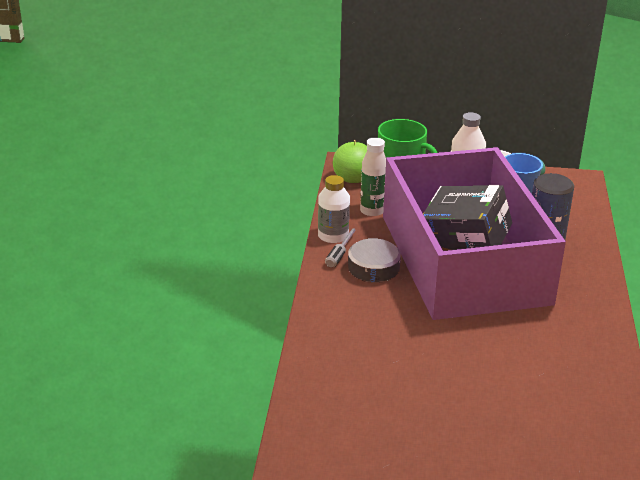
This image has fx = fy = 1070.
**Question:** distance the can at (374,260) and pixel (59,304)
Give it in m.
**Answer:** 1.57 meters

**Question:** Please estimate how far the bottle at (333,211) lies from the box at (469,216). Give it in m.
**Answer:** 0.24 meters

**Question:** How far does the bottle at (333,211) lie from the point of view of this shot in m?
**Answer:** 1.79 meters

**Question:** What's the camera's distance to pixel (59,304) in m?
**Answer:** 3.05 meters

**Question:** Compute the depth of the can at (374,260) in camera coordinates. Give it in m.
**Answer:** 1.72 meters

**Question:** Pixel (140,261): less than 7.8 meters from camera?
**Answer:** Yes

